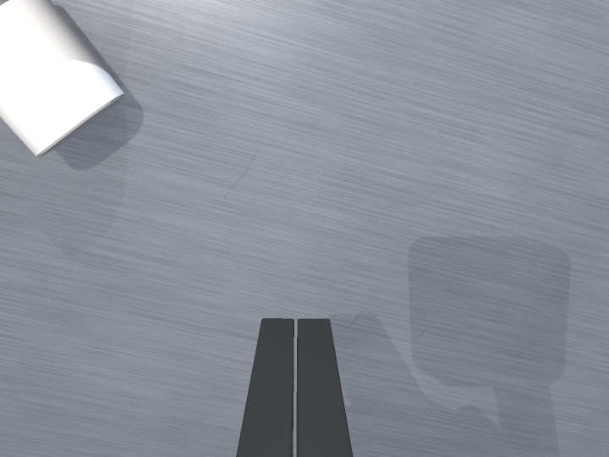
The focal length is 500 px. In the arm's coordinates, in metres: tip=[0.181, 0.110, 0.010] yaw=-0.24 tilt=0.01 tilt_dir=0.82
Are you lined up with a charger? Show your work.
Charger: at (48, 76)
Where the gripper would land: (295, 234)
Offset right in the picture ≈ -0.067 m
Offset up in the picture ≈ 0.057 m
Picture right, in the arm's axes = (cos(yaw), sin(yaw)) = (cos(-0.24), sin(-0.24)) = (0.971, -0.238)
Picture up, in the arm's axes = (-sin(yaw), cos(yaw)) = (0.238, 0.971)
Move = offset right * picture right + offset up * picture up = -0.067 * (0.971, -0.238) + 0.057 * (0.238, 0.971) = (-0.051, 0.071) m
Target = tip + move = (0.181, 0.110) + (-0.051, 0.071) = (0.130, 0.181) m
Distance to move = sqrt((-0.051)^2 + 0.071^2) = 0.087 m
Lined up (within 0.02 m)? 0.087 >= 0.02, so no
